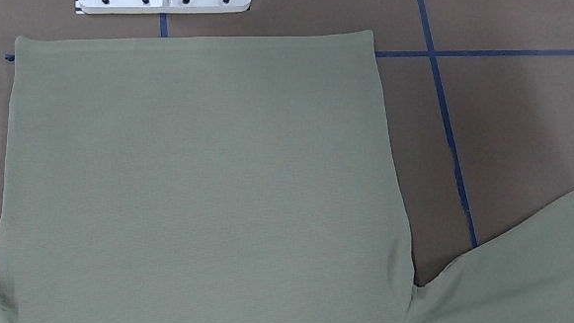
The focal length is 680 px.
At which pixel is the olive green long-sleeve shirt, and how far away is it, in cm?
(205, 266), 86.0 cm
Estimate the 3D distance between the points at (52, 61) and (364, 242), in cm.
50.3
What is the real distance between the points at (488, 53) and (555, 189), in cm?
23.7
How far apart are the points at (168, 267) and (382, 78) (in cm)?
43.0
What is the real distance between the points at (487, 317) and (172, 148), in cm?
45.8
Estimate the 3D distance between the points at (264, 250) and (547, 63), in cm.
53.6
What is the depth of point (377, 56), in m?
1.015
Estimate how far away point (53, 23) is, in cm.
101.4
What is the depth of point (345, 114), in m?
0.968
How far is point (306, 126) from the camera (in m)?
0.957
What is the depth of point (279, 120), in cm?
95.9
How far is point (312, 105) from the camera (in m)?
0.971
